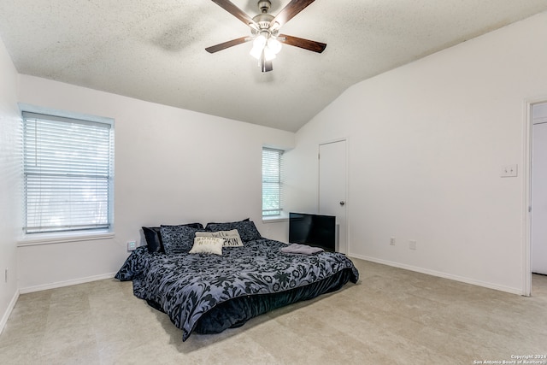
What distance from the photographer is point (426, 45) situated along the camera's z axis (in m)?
3.32

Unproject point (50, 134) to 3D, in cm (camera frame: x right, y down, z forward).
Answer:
(-277, -59, 325)

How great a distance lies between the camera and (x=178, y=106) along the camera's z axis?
3938 mm

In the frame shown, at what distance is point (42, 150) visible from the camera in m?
3.20

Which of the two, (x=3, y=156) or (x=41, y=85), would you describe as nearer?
(x=3, y=156)

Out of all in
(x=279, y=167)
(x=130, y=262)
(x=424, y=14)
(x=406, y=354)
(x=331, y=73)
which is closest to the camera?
(x=406, y=354)

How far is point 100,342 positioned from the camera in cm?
195

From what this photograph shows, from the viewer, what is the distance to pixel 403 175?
3.84 meters

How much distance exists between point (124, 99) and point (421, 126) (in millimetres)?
4076

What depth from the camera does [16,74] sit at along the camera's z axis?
9.25 feet

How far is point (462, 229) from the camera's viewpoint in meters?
3.27

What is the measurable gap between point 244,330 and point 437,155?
10.5 ft

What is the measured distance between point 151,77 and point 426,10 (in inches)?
126

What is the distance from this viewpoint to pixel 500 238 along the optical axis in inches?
118

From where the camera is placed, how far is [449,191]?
3375 millimetres

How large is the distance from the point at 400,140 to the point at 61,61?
171 inches

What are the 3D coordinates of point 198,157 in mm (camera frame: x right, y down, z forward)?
(-1196, -396, 4188)

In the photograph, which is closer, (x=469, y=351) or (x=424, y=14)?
(x=469, y=351)

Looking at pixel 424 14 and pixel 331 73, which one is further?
pixel 331 73

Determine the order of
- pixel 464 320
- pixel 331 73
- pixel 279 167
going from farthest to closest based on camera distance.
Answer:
1. pixel 279 167
2. pixel 331 73
3. pixel 464 320

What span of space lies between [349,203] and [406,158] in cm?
118

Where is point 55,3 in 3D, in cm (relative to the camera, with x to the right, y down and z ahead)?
(-184, -151, 221)

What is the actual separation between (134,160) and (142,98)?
86cm
